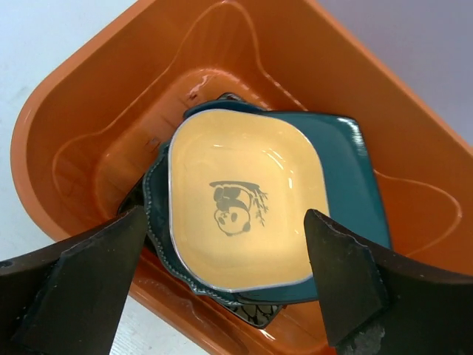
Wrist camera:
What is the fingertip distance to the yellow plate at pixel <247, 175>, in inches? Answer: 3.9
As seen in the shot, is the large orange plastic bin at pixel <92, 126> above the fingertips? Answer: Yes
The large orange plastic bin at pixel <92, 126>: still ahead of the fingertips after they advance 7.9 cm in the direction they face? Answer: Yes
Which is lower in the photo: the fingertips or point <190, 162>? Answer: The fingertips
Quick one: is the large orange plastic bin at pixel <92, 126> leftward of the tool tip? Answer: Yes
